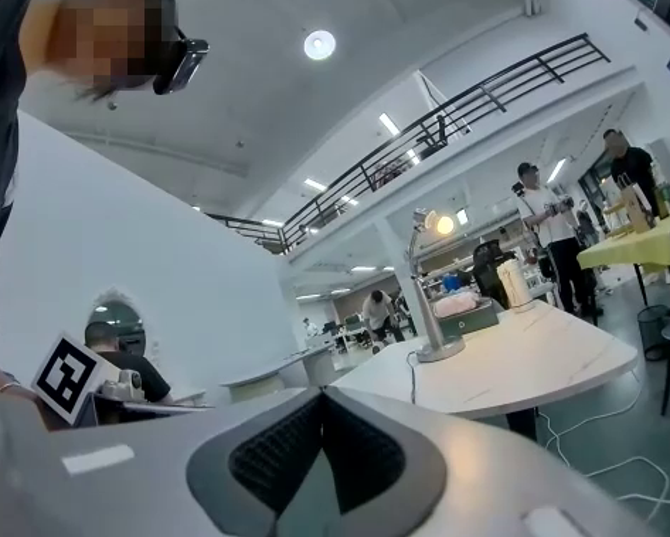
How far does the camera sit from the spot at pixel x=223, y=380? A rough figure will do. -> roughly 1.6 m
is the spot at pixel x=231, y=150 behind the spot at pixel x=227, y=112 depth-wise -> yes
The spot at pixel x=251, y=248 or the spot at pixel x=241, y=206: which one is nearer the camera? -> the spot at pixel x=251, y=248
